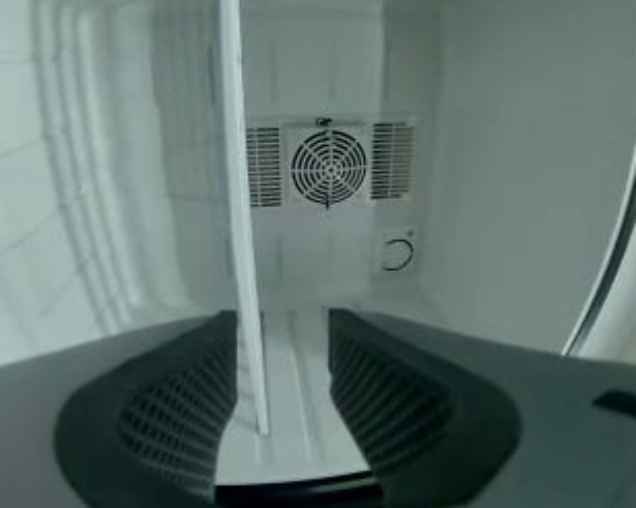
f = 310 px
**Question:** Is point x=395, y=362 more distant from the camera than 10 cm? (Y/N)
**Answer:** N

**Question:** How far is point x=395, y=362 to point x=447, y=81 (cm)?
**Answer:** 31.8

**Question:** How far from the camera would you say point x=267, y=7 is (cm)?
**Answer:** 22.4

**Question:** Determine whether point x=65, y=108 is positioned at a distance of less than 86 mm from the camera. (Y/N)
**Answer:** N

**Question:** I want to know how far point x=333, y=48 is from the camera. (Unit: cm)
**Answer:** 25.9

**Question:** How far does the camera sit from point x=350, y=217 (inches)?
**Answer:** 14.4

